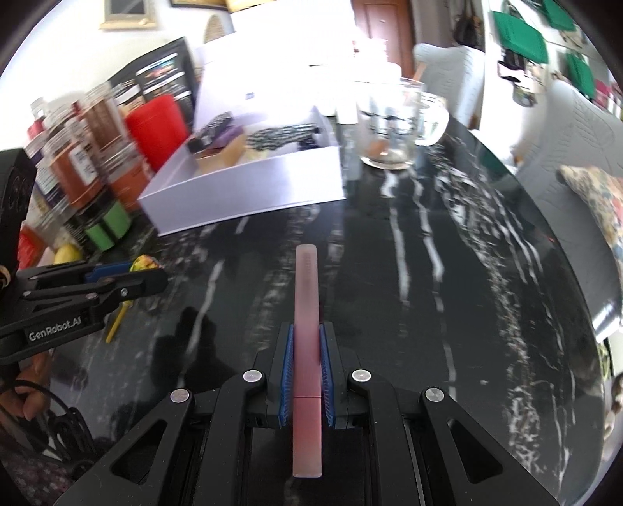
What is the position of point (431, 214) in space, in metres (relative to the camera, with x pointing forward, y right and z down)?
(0.206, 0.121, -0.050)

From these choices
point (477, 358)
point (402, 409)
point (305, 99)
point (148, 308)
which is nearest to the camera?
point (402, 409)

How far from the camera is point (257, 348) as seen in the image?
153 mm

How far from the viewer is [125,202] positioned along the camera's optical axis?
0.937ft

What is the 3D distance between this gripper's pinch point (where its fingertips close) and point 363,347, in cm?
4.0

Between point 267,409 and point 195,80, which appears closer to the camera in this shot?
point 267,409

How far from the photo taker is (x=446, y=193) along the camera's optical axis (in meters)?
0.223

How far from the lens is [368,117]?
21.7cm

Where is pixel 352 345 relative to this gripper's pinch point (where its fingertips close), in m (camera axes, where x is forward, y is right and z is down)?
(0.015, 0.028, 0.014)

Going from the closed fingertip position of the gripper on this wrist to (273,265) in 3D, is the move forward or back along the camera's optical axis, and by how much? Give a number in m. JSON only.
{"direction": "forward", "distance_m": 0.068}

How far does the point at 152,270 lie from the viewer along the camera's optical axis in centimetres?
14.4

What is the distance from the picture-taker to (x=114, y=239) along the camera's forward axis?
263 mm

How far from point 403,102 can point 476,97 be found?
0.467 meters

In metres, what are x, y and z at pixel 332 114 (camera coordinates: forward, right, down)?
(0.422, 0.054, -0.313)

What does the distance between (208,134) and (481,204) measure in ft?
1.130

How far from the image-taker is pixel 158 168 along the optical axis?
33.1 centimetres

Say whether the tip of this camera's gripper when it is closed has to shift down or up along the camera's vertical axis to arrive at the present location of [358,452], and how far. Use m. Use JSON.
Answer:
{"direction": "down", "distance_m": 0.067}

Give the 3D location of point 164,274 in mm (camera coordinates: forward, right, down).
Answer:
(153, -103, 6)

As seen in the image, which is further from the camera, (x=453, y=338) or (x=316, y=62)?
(x=316, y=62)

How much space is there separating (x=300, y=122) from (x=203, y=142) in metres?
0.185

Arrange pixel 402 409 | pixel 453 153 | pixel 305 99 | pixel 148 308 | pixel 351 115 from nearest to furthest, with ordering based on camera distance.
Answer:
1. pixel 402 409
2. pixel 148 308
3. pixel 453 153
4. pixel 305 99
5. pixel 351 115

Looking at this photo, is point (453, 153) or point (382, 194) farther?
point (453, 153)

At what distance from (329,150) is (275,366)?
18.5cm

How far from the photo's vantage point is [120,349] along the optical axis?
0.165 m

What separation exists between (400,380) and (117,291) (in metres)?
0.181

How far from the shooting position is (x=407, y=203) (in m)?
0.221

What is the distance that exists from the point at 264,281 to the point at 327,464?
140mm
